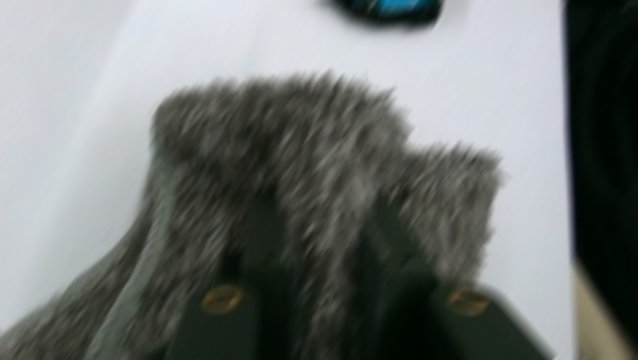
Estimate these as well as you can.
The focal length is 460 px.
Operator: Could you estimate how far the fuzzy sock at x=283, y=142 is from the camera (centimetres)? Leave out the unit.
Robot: 8.7
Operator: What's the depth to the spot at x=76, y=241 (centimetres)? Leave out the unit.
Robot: 16.7
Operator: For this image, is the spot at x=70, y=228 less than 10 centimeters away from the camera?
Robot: no
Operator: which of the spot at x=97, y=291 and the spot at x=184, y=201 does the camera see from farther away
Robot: spot at x=97, y=291
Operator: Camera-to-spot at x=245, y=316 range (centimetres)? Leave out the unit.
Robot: 6.2
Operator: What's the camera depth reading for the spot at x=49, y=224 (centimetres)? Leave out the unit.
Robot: 16.8
